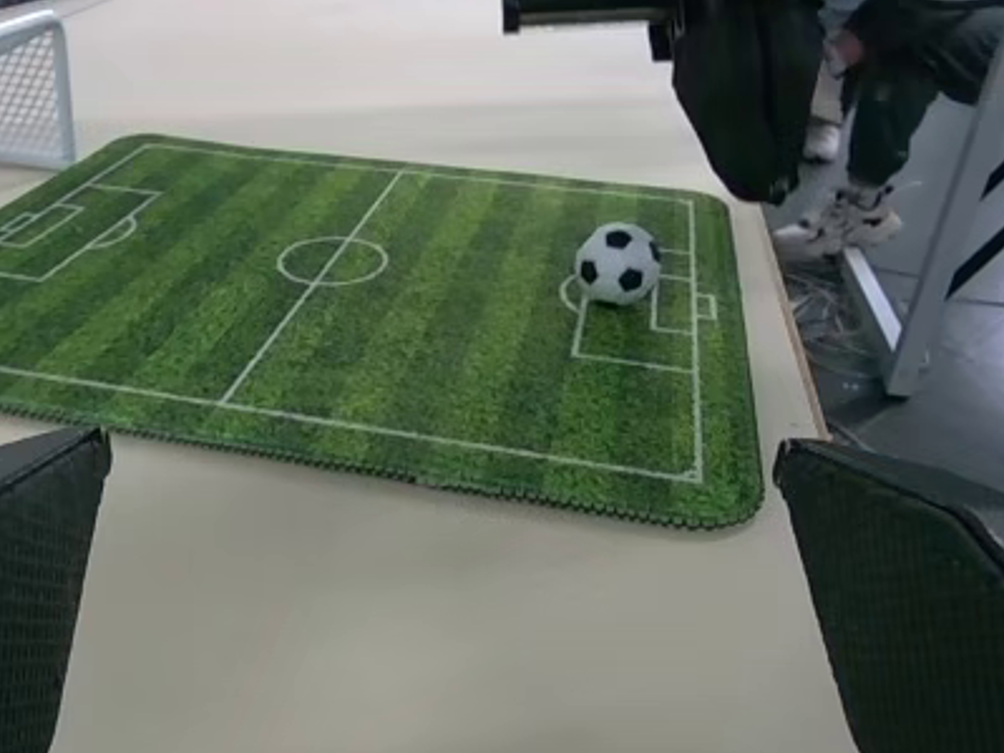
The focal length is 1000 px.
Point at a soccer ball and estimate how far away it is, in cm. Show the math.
Pixel: (617, 263)
Edges: (574, 265), (660, 265)
Apparent size = 660 - 574 = 86 px
Physical size: about 2.3 cm
Depth = focal length * physical size / apparent size = 1000 * 2.3 / 86 = 26.7 cm
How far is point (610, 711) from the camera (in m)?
0.15
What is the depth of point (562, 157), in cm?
38.6
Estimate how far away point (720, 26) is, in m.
0.25
